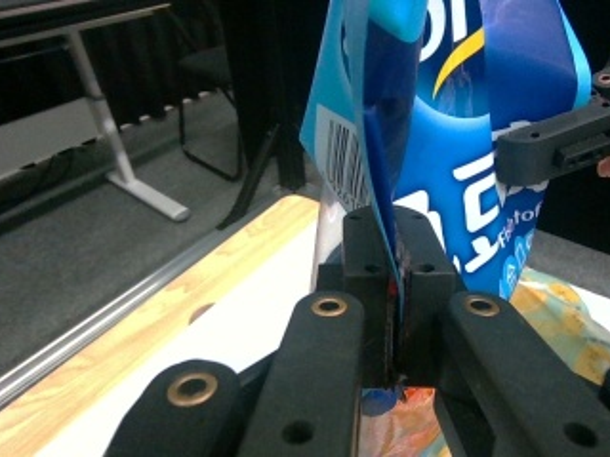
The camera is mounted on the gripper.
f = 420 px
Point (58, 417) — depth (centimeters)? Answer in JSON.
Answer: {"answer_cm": 40.5}
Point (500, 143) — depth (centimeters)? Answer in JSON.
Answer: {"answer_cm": 14.5}
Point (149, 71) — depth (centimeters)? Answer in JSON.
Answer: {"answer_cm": 223.6}
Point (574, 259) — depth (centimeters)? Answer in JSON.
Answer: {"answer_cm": 125.3}
